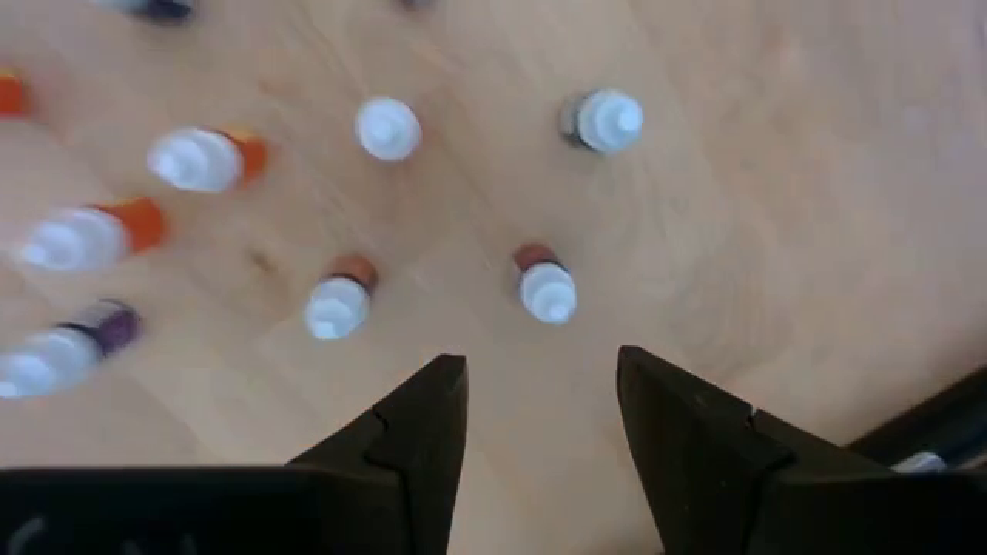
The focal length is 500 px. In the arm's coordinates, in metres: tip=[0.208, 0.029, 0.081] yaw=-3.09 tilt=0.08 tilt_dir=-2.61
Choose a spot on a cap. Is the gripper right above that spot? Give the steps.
Cap: at (546, 279)
Spot straight below the gripper: (507, 253)
Error right in the picture ~ 0.011 m
Error up in the picture ~ -0.003 m
Picture right, in the arm's axes = (cos(yaw), sin(yaw)) = (cos(-3.09), sin(-3.09)) = (-0.999, -0.052)
Picture up, in the arm's axes = (-sin(yaw), cos(yaw)) = (0.052, -0.999)
Move = error right * picture right + error up * picture up = 0.011 * (-0.999, -0.052) + (-0.003) * (0.052, -0.999) = (-0.011, 0.002) m
New position = tip + move = (0.208, 0.029) + (-0.011, 0.002) = (0.197, 0.031) m
Distance to move = sqrt((-0.011)**2 + 0.002**2) = 0.011 m
Lined up (within 0.02 m)? 0.011 < 0.02, so yes
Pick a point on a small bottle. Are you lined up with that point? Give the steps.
Small bottle: at (90, 236)
Spot straight below the gripper: (507, 253)
Error right in the picture ~ -0.128 m
Error up in the picture ~ 0.017 m
Picture right, in the arm's axes = (cos(yaw), sin(yaw)) = (cos(-3.09), sin(-3.09)) = (-0.999, -0.052)
Picture up, in the arm's axes = (-sin(yaw), cos(yaw)) = (0.052, -0.999)
Move = error right * picture right + error up * picture up = -0.128 * (-0.999, -0.052) + 0.017 * (0.052, -0.999) = (0.129, -0.010) m
New position = tip + move = (0.208, 0.029) + (0.129, -0.010) = (0.337, 0.019) m
Distance to move = sqrt(0.129**2 + (-0.010)**2) = 0.129 m
Lined up (within 0.02 m)? 0.129 >= 0.02, so no
